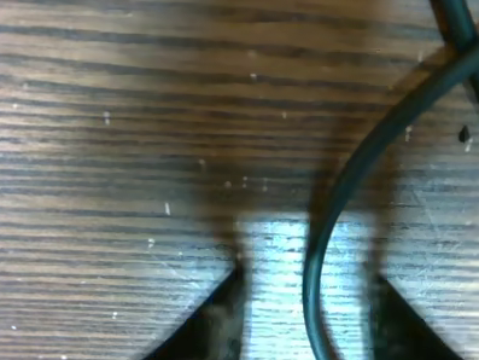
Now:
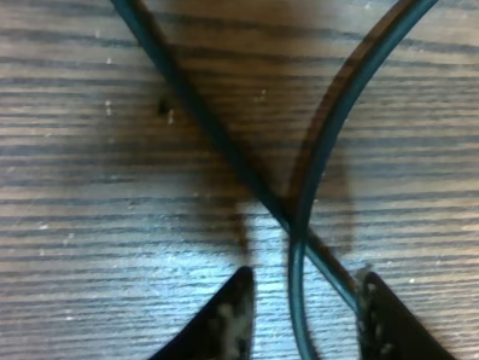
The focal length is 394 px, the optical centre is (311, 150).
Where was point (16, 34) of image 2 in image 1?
[335, 55]
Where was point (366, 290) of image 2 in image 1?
on the gripper
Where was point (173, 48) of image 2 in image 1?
out of view
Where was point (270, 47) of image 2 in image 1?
out of view
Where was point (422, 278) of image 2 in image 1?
out of view
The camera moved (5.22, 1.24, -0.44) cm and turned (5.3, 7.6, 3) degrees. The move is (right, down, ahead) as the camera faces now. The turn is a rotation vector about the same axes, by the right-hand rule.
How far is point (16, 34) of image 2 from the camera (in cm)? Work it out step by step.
Match in image 1: (335, 55)
Lens distortion: small
Without the rotation = (335, 55) rotated by (-5.3, -7.6, -3) degrees = (279, 93)
Parallax in x = 279 - 16 = 263 px
Pixels from centre = 279 - 311 = -32 px
Depth = (focal length * move right - pixels from centre * move ahead) / parallax = (394 * 5.22 - (-32) * (-0.44)) / 263 = (2056.68 - 14.08) / 263 = 2042.6 / 263 = 7.8 cm
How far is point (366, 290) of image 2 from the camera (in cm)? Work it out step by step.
Match in image 1: it moves with the camera, so can't triangulate
Depth ~ 8.3 cm
